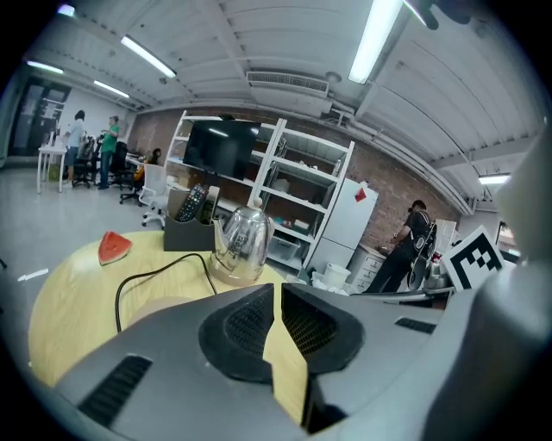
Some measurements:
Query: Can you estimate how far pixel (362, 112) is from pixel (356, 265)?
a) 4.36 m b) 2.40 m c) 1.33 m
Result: b
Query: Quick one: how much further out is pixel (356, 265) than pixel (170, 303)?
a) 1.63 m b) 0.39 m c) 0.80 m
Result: a
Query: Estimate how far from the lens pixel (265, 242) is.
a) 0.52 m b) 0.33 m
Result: b
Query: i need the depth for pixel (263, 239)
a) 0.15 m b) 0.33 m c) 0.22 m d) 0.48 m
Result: b
